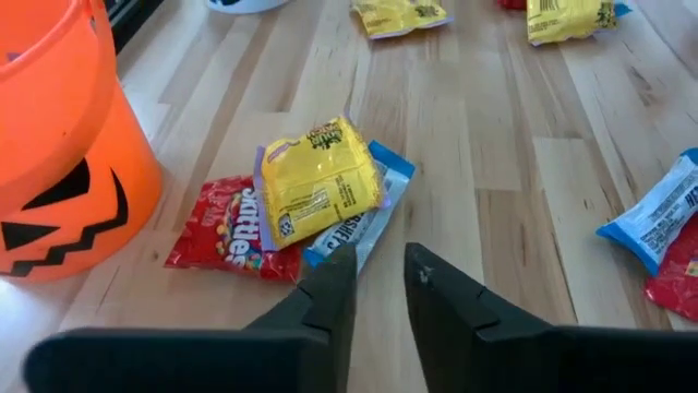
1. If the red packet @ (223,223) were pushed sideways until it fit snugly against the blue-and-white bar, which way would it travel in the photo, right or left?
right
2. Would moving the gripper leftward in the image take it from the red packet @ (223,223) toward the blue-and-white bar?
no
